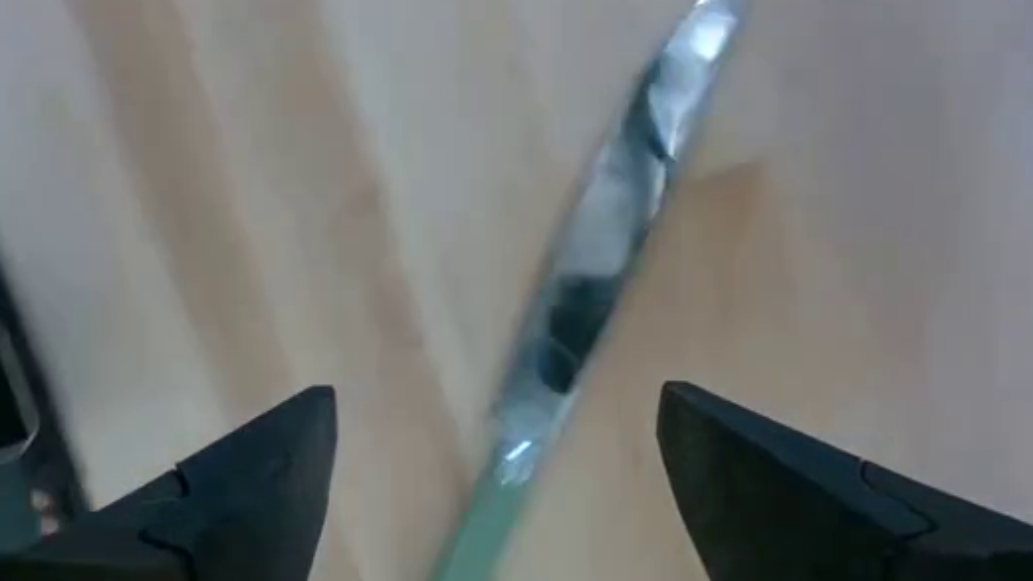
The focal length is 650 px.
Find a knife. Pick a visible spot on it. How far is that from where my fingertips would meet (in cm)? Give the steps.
Where the fingertips would meet: at (512, 419), depth ≈ 10.9 cm
Knife: at (633, 177), depth ≈ 15.0 cm
Forward = object depth - fingertip depth = 15.0 - 10.9 = 4.1 cm
Right of the fingertips ≈ 3.2 cm
Down from the fingertips ≈ -4.9 cm
Distance = √(forward² + right² + down²) = √(4.1² + 3.2² + (-4.9)²) = 7.1 cm
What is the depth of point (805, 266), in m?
0.144
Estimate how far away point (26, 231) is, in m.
0.210
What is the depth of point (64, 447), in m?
0.221
